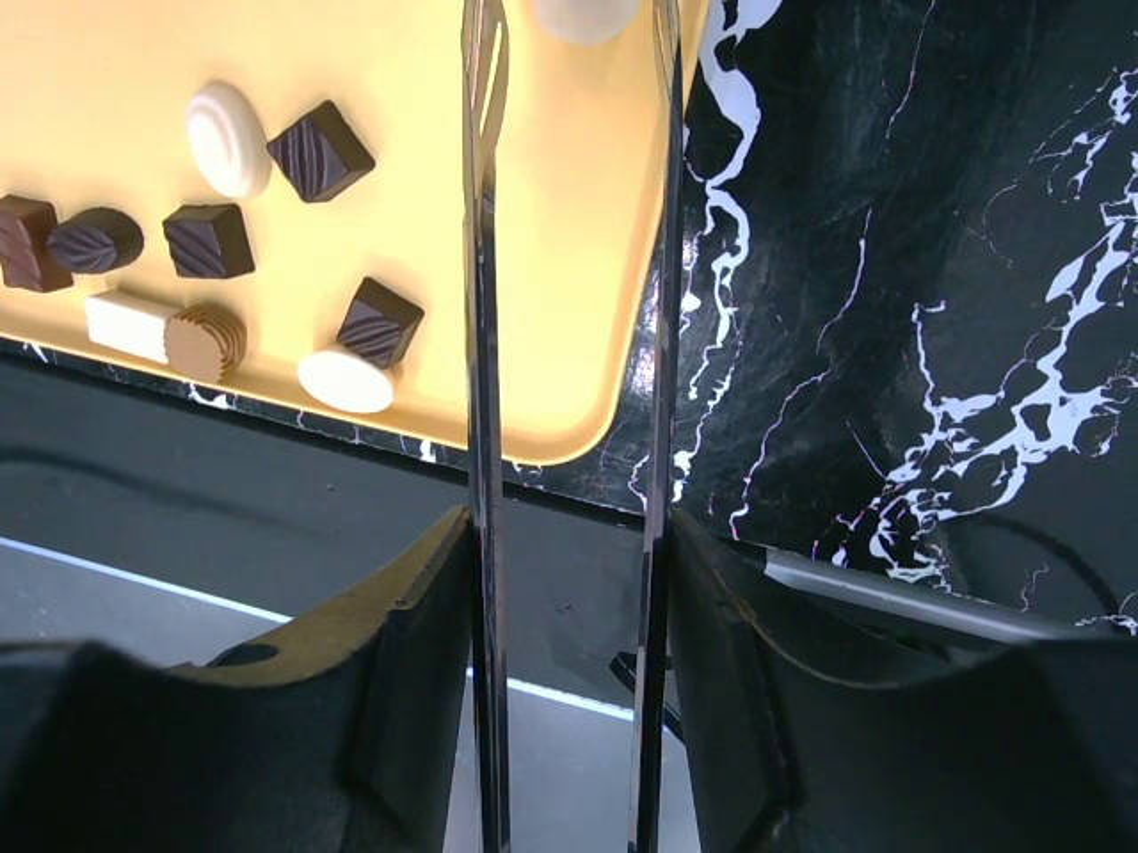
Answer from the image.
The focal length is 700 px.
**Am I right that the chocolate at (322, 159) is wider than 1.6 inches?**
No.

**In three-dimensional space, how far apart are the orange tray at (100, 75) and the chocolate at (322, 159)?**
Roughly 3.7 inches.

